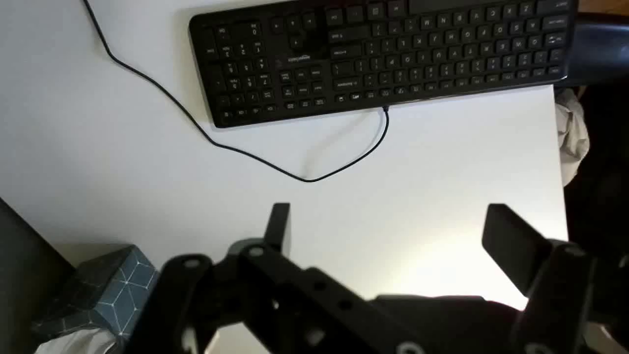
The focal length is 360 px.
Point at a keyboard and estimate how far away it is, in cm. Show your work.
Position in the image: (317, 57)
Edge pixels: (198, 72), (574, 21)
Size in the image = sqrt((574 - 198)^2 + (72 - 21)^2) = 379 px
Real size: about 45.1 cm
Distance from the camera = focal length * real size / size in the image = 360 * 45.1 / 379 = 42.8 cm
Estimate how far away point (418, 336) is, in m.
0.07
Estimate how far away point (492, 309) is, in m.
0.09
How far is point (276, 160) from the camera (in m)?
0.53
